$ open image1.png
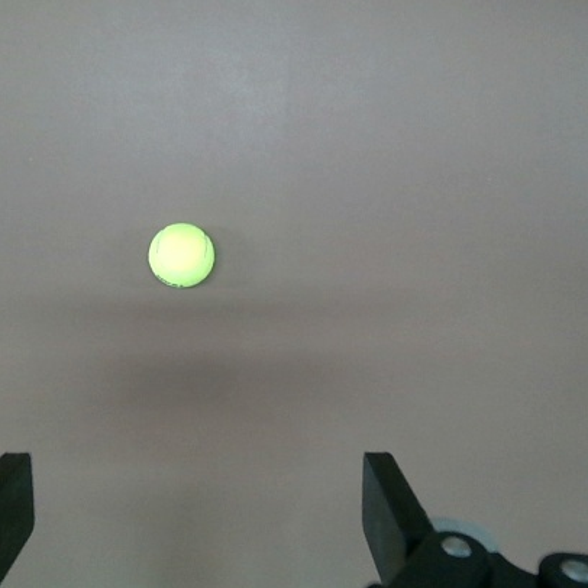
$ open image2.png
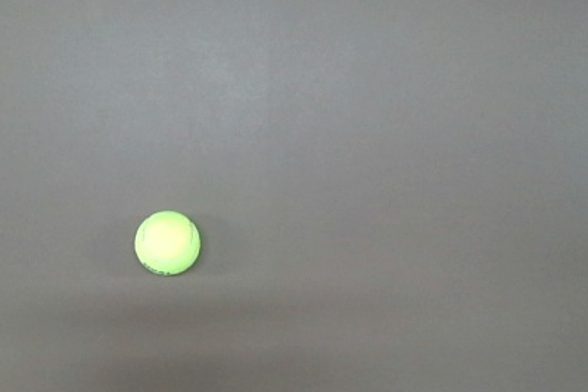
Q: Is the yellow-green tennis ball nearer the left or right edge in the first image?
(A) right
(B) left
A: (B)
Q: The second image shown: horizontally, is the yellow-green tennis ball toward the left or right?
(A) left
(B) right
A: (A)
